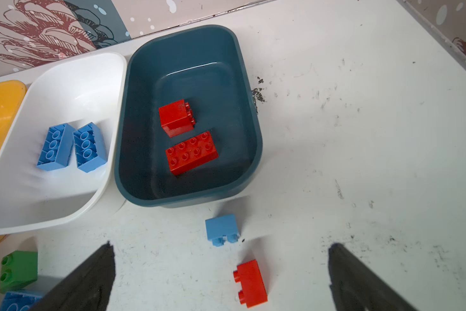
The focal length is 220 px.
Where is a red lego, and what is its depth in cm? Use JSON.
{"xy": [194, 152], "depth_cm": 27.4}
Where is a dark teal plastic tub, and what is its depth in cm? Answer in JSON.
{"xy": [189, 64], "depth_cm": 36.9}
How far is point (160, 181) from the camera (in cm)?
28.7
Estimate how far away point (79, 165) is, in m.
0.295
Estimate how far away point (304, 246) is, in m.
0.227
